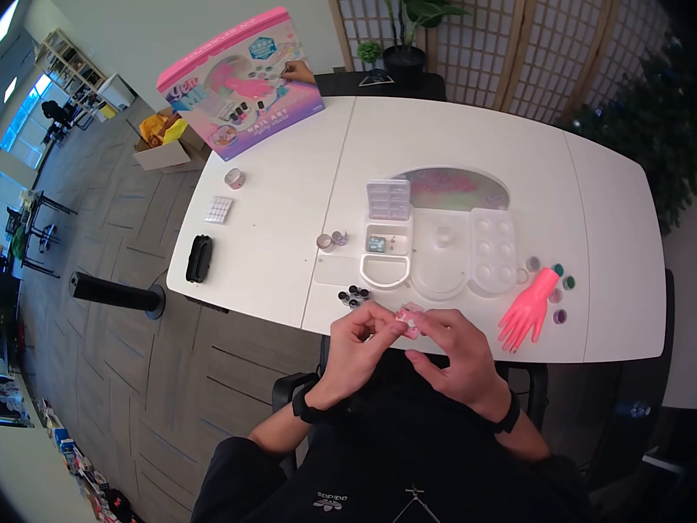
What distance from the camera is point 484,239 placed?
1.439 ft

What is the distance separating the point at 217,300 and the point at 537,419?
0.765m

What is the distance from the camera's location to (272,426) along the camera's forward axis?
0.337m

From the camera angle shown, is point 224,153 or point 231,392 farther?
point 231,392

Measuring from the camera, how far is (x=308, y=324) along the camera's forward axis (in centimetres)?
49.9

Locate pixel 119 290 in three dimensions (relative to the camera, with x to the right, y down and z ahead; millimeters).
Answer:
(-1968, 263, 1667)

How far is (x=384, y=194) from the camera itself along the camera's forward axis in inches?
17.01

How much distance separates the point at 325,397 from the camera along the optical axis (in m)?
0.306

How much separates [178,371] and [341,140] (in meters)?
1.612

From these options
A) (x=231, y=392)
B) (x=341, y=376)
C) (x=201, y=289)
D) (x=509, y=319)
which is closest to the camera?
(x=341, y=376)

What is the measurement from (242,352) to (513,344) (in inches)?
50.58

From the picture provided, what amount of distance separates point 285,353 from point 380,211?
1.030 m

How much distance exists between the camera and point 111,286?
1709 millimetres

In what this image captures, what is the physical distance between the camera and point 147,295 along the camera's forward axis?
154.0 cm

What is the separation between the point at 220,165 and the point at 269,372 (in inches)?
40.76

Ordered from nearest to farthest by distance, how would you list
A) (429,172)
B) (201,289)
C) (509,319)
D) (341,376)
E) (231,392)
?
(341,376)
(429,172)
(509,319)
(201,289)
(231,392)

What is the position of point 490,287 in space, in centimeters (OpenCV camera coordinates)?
(25.3, 4.8, 42.7)

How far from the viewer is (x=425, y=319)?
248mm

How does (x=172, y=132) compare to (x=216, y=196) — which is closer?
(x=216, y=196)

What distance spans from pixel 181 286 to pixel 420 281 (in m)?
0.553

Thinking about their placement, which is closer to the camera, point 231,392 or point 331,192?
point 331,192

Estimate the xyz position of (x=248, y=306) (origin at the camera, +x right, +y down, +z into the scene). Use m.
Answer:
(-0.211, 0.095, 0.532)

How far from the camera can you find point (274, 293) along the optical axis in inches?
20.86
